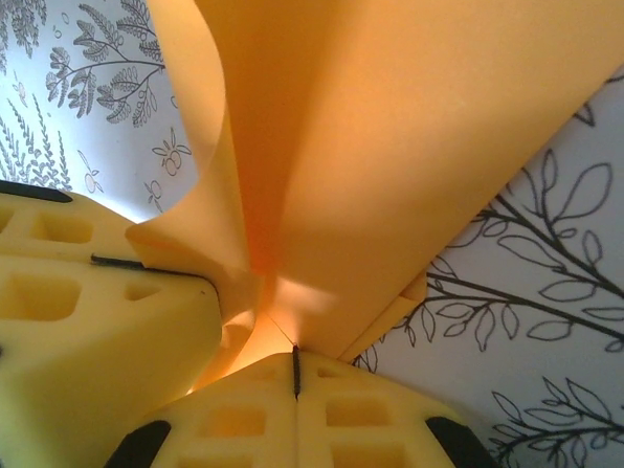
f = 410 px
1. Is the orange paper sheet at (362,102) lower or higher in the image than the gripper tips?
Higher
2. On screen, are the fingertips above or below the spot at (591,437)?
Above
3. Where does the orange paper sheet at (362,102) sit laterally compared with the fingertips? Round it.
Right 1 cm
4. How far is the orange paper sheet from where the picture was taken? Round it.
6 cm
